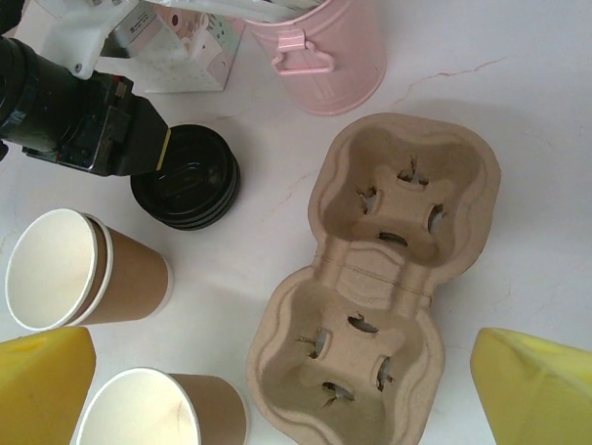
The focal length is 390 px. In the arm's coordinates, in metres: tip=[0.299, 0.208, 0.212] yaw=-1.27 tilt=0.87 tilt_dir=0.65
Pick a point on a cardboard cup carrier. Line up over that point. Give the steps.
Cardboard cup carrier: at (323, 186)
Spot straight below the gripper: (383, 347)
Gap right in the picture ≈ -0.026 m
Gap up in the picture ≈ 0.101 m
Picture right, in the arm's axes = (cos(yaw), sin(yaw)) = (cos(-1.27), sin(-1.27)) = (0.296, -0.955)
Picture up, in the arm's axes = (-sin(yaw), cos(yaw)) = (0.955, 0.296)
Move = gap right × picture right + gap up × picture up = -0.026 × (0.296, -0.955) + 0.101 × (0.955, 0.296) = (0.089, 0.055) m
Goal = tip + move = (0.299, 0.208) + (0.089, 0.055) = (0.388, 0.263) m
Distance to move = √(0.089² + 0.055²) = 0.105 m
Already lined up (within 0.02 m)? 0.105 ≥ 0.02, so no
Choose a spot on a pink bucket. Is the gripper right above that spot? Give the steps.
Pink bucket: at (328, 44)
Spot straight below the gripper: (383, 347)
Gap right in the picture ≈ -0.012 m
Gap up in the picture ≈ 0.193 m
Picture right, in the arm's axes = (cos(yaw), sin(yaw)) = (cos(-1.27), sin(-1.27)) = (0.296, -0.955)
Picture up, in the arm's axes = (-sin(yaw), cos(yaw)) = (0.955, 0.296)
Move = gap right × picture right + gap up × picture up = -0.012 × (0.296, -0.955) + 0.193 × (0.955, 0.296) = (0.181, 0.069) m
Goal = tip + move = (0.299, 0.208) + (0.181, 0.069) = (0.480, 0.277) m
Distance to move = √(0.181² + 0.069²) = 0.194 m
Lined up (within 0.02 m)? 0.194 ≥ 0.02, so no
